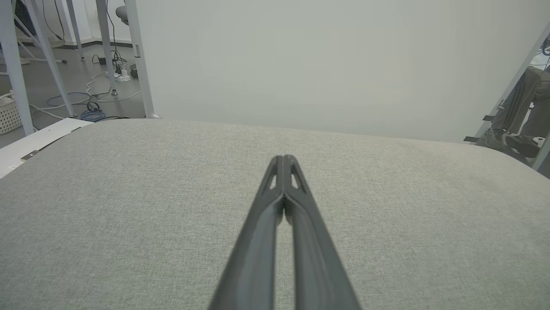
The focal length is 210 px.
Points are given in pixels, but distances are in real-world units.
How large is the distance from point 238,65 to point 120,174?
0.447m

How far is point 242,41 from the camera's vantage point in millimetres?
582

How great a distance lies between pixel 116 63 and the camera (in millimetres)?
1784

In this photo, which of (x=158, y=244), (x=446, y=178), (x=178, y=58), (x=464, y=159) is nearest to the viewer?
(x=158, y=244)

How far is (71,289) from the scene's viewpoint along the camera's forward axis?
0.168m

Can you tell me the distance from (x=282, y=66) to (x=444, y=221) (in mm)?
526

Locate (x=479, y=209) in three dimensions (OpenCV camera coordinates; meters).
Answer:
(0.315, 0.095, 0.307)

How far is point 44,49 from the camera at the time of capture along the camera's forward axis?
3.080ft

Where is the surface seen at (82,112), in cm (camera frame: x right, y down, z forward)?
(-107.5, -19.7, 114.0)

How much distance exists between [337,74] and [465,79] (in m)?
0.423

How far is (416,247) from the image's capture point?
239mm

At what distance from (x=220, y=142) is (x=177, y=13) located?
0.411 meters

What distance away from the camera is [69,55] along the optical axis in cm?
205.1

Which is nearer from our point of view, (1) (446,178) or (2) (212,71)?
(1) (446,178)

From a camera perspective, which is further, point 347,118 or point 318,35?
point 347,118

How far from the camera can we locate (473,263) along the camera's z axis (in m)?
0.231

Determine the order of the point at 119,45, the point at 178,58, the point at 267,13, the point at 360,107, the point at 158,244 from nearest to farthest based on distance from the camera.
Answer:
the point at 158,244, the point at 267,13, the point at 178,58, the point at 360,107, the point at 119,45

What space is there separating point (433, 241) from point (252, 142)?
0.301 meters

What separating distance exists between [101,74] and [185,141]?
1936mm

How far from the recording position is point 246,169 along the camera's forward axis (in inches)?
12.55

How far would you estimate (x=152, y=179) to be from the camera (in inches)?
11.09

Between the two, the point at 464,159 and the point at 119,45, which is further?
the point at 119,45

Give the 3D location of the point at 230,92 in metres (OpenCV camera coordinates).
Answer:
(-0.138, -0.173, 0.663)
